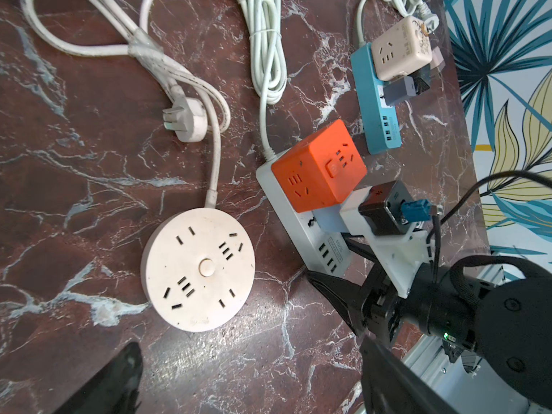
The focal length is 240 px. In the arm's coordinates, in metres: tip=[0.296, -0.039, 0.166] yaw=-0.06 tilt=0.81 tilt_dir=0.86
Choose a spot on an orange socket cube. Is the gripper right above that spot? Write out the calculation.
Orange socket cube: at (319, 171)
Where the gripper would land: (173, 300)
Error right in the image ≈ 0.108 m
Error up in the image ≈ 0.102 m
Image right, in the arm's axes = (cos(yaw), sin(yaw)) = (cos(-0.06), sin(-0.06)) = (0.998, -0.060)
Image up, in the arm's axes = (-sin(yaw), cos(yaw)) = (0.060, 0.998)
Move = error right · image right + error up · image up = 0.108 · (0.998, -0.060) + 0.102 · (0.060, 0.998) = (0.114, 0.095) m
New position = tip + move = (0.296, -0.039) + (0.114, 0.095) = (0.410, 0.056) m
Length of the move = √(0.114² + 0.095²) = 0.148 m
Lined up (within 0.02 m)? 0.148 ≥ 0.02, so no
